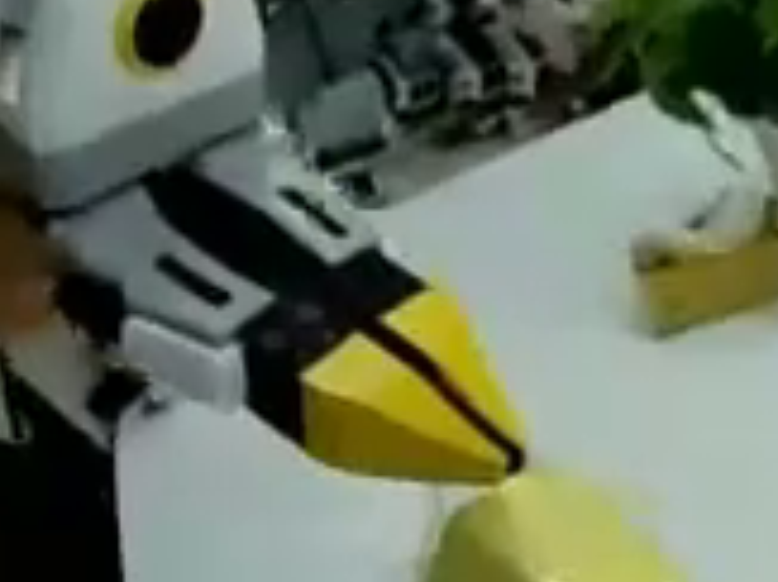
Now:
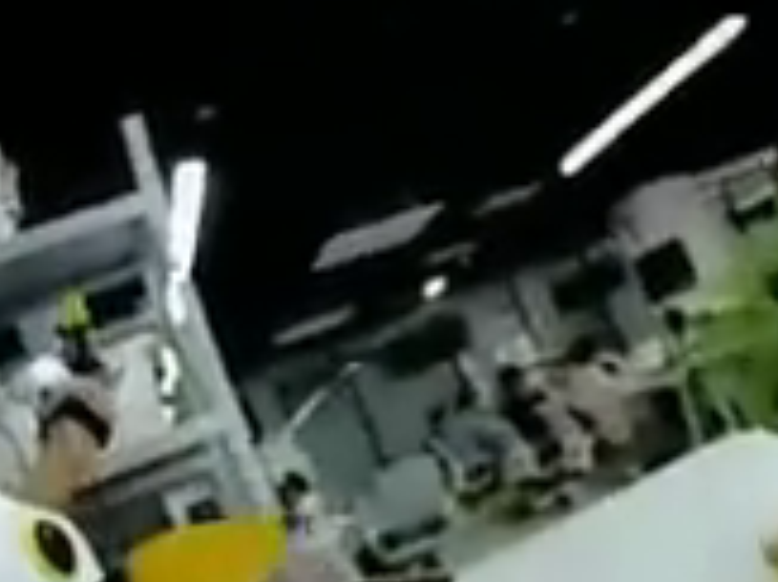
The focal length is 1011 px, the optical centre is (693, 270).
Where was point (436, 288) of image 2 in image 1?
out of view
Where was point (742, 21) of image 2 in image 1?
out of view
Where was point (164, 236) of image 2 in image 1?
out of view
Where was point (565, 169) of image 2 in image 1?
out of view
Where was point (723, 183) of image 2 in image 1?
out of view
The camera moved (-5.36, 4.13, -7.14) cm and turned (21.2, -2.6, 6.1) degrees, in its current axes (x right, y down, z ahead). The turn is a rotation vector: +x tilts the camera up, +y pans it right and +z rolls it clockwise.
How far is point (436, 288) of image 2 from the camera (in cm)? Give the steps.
In image 1: out of view, so can't triangulate
Depth by eye: about 566.3 cm
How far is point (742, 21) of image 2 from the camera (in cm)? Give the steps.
In image 1: out of view, so can't triangulate
Depth by eye: about 539.8 cm
